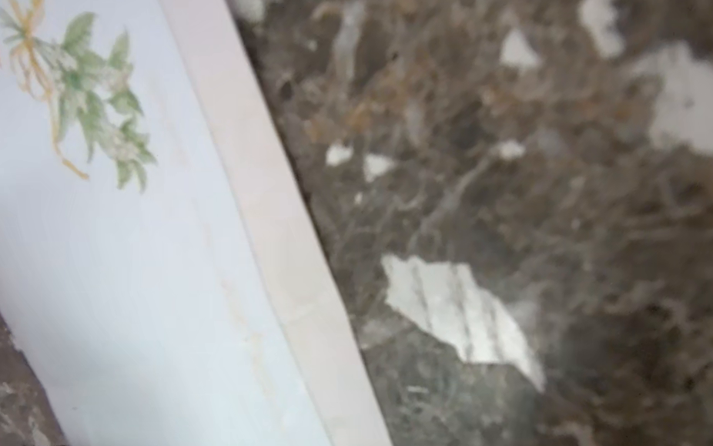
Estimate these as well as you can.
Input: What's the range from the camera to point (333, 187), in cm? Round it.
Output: 8
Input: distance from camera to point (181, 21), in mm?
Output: 90
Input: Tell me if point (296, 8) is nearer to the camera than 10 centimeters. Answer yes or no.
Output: Yes.
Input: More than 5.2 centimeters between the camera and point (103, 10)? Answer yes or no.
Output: Yes.
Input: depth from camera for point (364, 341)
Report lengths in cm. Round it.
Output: 9
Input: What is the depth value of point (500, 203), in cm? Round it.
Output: 7
